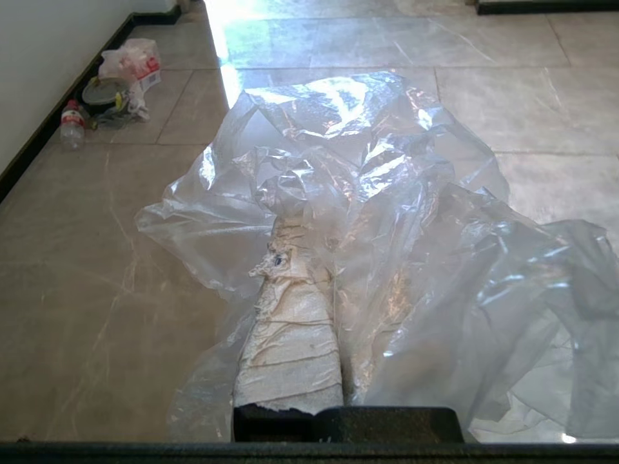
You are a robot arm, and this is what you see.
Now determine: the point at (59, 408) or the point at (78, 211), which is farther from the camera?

The point at (78, 211)

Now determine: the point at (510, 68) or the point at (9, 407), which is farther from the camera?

The point at (510, 68)

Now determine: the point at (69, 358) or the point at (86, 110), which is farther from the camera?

The point at (86, 110)

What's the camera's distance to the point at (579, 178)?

1039 mm

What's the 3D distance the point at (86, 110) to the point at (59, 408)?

908 mm

